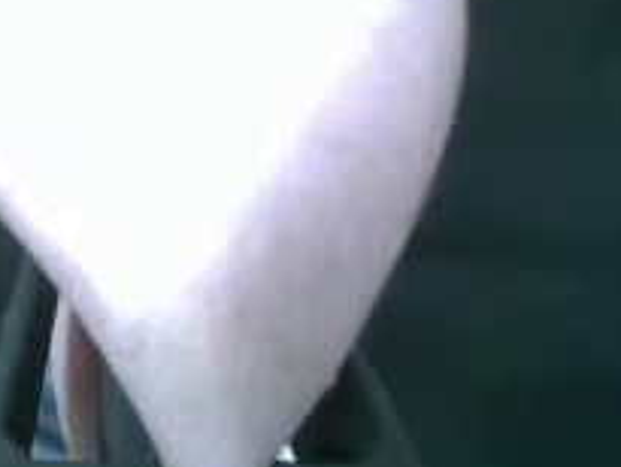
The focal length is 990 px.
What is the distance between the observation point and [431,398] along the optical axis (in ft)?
0.678

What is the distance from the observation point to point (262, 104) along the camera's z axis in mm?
79

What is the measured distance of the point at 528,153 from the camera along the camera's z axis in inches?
7.87

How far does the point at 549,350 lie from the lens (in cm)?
20.9

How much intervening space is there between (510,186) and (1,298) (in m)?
0.100

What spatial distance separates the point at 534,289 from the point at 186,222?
14.0cm

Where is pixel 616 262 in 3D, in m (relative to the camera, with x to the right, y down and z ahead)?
(0.056, 0.005, 0.207)

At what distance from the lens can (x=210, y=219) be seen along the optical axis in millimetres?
77

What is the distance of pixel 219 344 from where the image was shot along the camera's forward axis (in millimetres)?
76

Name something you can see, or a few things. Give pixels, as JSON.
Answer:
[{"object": "sponge", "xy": [174, 65]}]

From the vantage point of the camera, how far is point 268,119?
7.9 cm

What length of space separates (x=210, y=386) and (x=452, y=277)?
13.0 cm

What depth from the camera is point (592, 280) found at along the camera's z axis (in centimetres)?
20.7

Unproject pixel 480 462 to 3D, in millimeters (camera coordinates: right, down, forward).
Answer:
(32, 46, 212)
